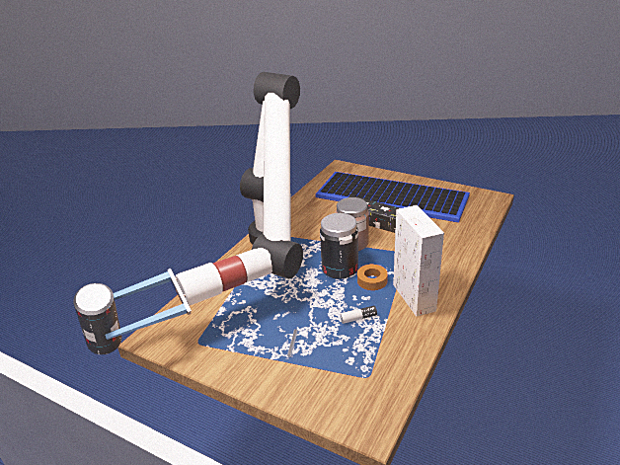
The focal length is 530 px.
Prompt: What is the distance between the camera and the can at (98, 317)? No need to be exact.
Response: 77cm.

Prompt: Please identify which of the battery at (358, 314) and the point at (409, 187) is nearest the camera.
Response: The battery at (358, 314) sits closer.

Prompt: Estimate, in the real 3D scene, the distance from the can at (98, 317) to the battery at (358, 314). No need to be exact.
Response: ~43cm

